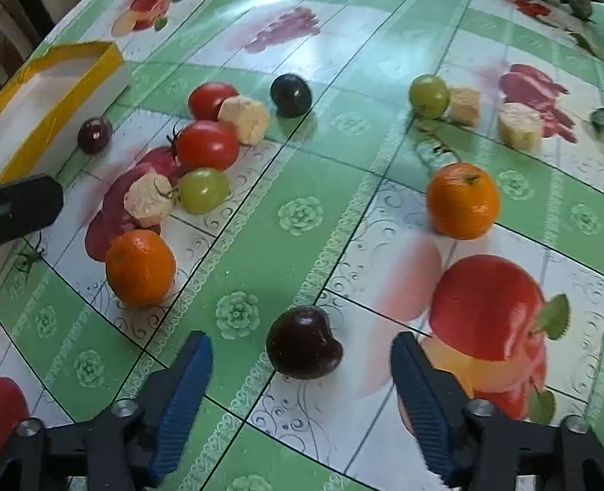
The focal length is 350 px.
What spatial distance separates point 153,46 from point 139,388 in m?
0.32

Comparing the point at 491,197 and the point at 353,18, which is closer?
the point at 491,197

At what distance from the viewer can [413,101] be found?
0.617ft

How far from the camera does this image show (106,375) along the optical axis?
0.490ft

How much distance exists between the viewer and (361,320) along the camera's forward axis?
0.486 feet

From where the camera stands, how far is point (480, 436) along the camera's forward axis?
2.48 inches

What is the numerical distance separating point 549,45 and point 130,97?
393 mm

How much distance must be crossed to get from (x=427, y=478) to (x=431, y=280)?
0.290 ft

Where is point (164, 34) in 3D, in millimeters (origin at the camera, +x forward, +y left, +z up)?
(302, 145, 225)

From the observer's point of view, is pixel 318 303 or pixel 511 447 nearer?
pixel 511 447

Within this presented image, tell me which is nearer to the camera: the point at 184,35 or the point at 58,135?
the point at 58,135

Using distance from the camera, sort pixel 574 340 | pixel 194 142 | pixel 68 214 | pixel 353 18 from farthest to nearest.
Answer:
pixel 353 18 → pixel 68 214 → pixel 194 142 → pixel 574 340

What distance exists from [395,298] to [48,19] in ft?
6.80

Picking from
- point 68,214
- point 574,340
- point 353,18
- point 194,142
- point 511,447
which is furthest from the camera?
point 353,18

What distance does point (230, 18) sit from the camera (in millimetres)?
295

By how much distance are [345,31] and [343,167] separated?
154mm

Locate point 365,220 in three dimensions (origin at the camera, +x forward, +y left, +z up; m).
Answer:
(0.170, -0.031, 0.012)

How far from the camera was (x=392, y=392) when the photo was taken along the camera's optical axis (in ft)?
0.43

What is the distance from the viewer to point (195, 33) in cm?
29.2

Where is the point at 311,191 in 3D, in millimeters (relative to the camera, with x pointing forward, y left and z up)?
(182, -5, 28)

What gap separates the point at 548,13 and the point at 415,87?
11.64 inches

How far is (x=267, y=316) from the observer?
0.507 ft

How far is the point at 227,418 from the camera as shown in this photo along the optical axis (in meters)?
0.14
